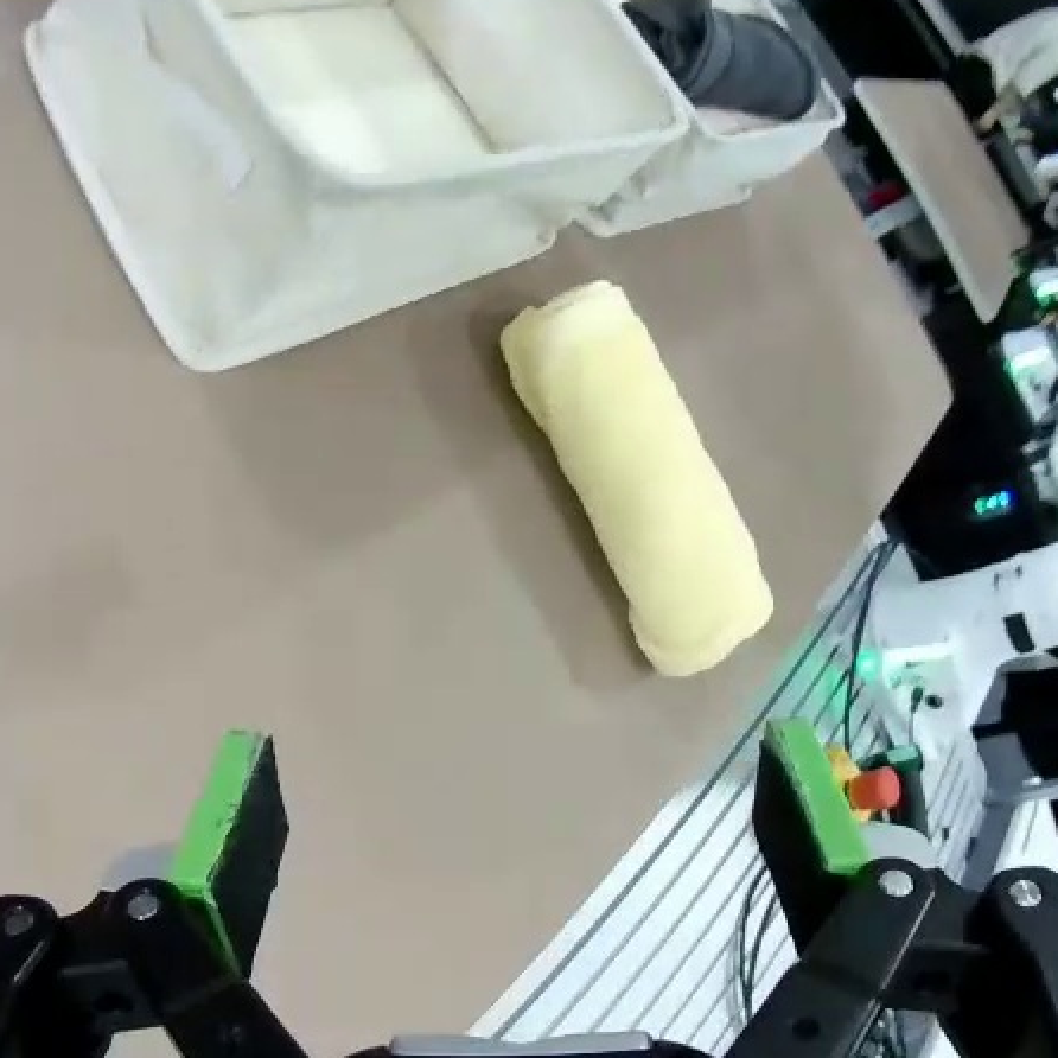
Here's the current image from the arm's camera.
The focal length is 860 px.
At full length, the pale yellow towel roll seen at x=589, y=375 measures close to 21 cm.
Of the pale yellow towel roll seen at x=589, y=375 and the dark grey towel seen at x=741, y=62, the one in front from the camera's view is the pale yellow towel roll.
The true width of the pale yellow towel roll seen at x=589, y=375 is 7 cm.
